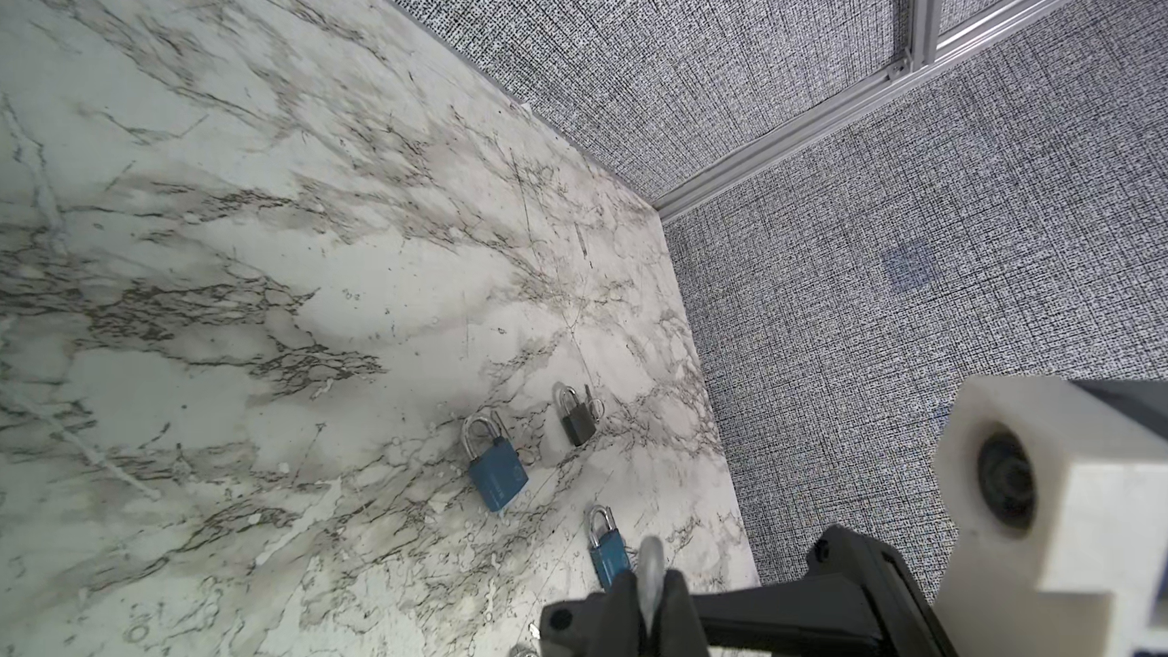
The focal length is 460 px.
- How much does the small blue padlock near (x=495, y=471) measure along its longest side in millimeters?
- 64 millimeters
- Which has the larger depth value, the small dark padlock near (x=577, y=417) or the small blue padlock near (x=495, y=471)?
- the small dark padlock
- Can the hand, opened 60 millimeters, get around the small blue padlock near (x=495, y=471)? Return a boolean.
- true
